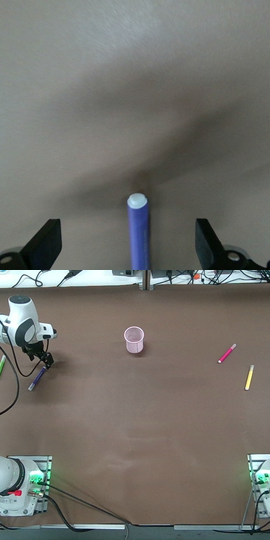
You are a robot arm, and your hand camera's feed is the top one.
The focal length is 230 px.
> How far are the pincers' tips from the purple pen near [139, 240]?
Around 32 millimeters.
